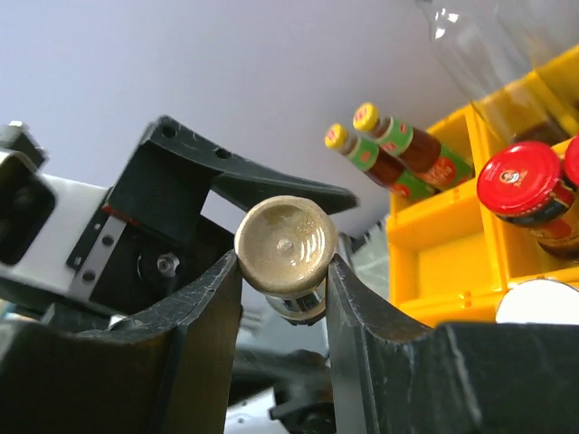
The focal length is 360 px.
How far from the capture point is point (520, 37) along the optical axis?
306mm

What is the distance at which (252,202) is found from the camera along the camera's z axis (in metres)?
0.216

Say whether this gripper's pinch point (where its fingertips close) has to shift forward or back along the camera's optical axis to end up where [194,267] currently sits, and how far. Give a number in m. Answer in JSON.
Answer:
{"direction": "forward", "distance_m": 0.069}

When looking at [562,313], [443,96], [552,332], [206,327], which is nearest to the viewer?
[552,332]

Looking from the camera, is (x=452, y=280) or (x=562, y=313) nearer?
(x=562, y=313)

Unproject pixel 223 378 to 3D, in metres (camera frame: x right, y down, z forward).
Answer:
(-0.017, 0.039, 0.084)

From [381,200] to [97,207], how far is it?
1.650 feet

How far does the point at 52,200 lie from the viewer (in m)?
0.182

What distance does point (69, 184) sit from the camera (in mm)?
188

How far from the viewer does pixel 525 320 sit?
0.743ft

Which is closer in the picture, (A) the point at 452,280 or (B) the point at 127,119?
(A) the point at 452,280

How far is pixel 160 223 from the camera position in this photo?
0.200m

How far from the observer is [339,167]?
0.572 meters

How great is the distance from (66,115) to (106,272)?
15.29 inches

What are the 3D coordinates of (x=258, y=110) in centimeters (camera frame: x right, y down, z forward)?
(-5.3, -14.5, 49.2)

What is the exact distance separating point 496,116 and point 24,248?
44.0cm

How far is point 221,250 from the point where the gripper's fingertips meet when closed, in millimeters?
102

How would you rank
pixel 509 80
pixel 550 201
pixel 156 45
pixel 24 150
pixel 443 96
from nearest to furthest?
pixel 24 150
pixel 550 201
pixel 509 80
pixel 156 45
pixel 443 96

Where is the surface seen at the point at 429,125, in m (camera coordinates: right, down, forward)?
(0.198, -0.134, 0.526)

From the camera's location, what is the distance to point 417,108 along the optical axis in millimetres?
508

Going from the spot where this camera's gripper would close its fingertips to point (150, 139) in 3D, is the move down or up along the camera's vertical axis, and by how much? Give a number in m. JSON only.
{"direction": "up", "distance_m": 0.060}

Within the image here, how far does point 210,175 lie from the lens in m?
0.207

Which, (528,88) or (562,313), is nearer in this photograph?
(562,313)

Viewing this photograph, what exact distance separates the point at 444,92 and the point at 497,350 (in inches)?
21.01

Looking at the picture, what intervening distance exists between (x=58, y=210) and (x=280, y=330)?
599mm

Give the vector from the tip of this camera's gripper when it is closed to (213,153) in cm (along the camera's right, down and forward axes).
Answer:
(-4.2, -5.4, 5.7)

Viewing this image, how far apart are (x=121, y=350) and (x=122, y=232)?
6.52 inches
